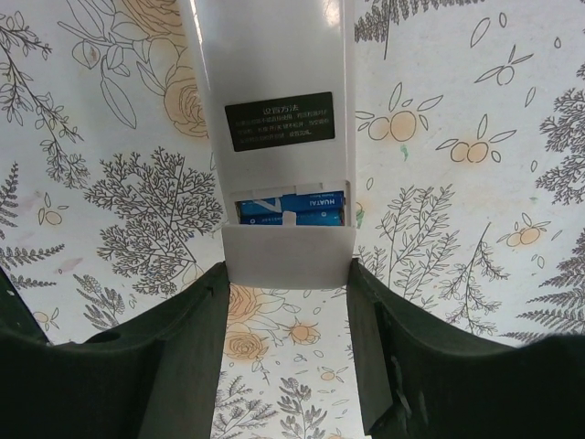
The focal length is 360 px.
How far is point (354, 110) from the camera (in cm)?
13.3
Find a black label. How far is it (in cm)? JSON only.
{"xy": [299, 119], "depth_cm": 12.5}
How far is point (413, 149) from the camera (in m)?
0.152
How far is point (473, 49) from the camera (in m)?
0.131
